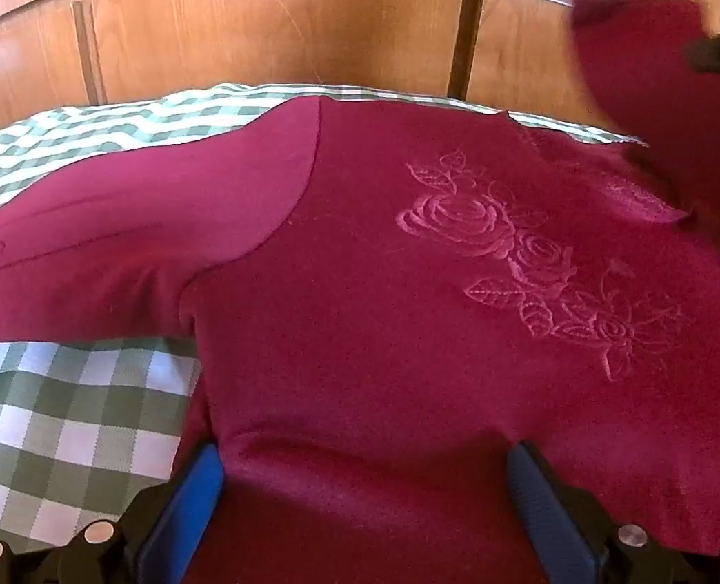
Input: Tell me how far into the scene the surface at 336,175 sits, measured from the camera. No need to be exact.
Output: ~183 mm
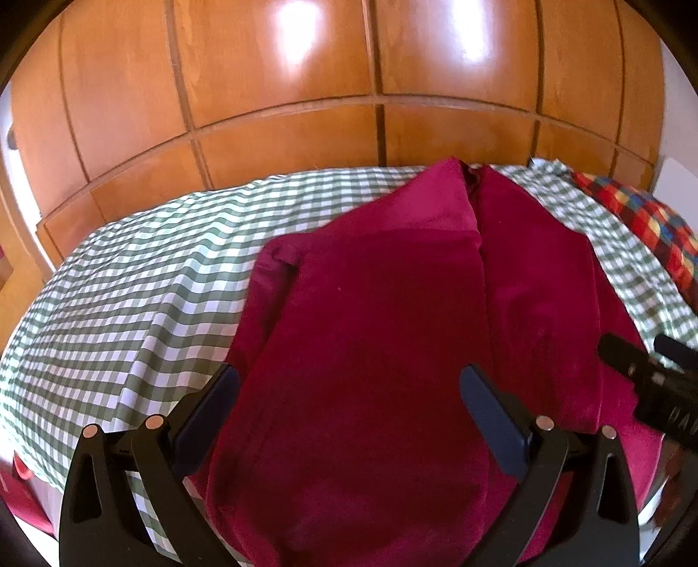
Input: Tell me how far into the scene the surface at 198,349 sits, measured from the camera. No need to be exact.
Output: ~207 mm
